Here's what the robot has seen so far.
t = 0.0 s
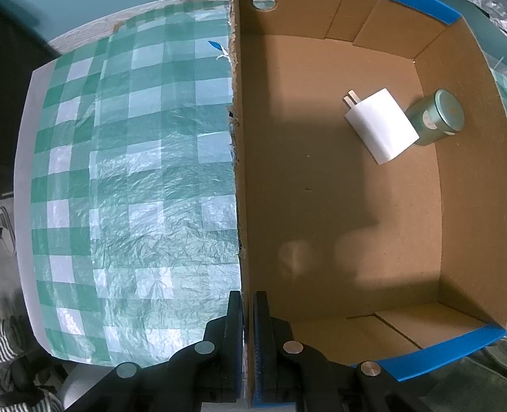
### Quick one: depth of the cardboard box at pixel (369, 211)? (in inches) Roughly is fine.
9 in

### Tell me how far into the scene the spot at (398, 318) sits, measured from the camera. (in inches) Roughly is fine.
8 in

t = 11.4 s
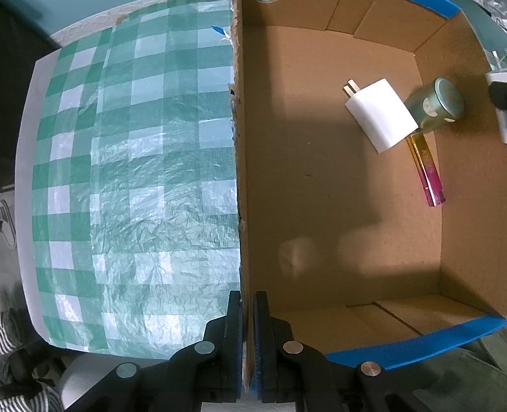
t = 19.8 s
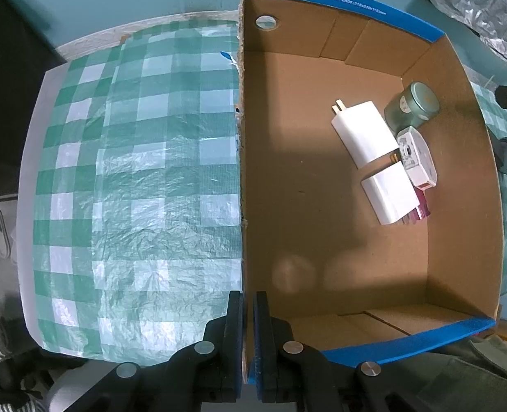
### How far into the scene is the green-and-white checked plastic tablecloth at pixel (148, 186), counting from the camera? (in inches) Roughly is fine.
9 in

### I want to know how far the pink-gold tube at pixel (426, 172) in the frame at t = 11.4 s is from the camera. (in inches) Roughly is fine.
9 in

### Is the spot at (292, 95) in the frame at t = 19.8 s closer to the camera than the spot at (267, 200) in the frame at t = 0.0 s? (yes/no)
no

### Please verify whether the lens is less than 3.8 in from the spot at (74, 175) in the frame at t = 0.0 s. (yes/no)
no

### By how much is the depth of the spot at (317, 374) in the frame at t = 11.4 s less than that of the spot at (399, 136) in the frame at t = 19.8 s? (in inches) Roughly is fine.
7 in

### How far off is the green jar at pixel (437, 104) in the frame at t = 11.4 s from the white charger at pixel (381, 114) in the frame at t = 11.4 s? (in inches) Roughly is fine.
2 in

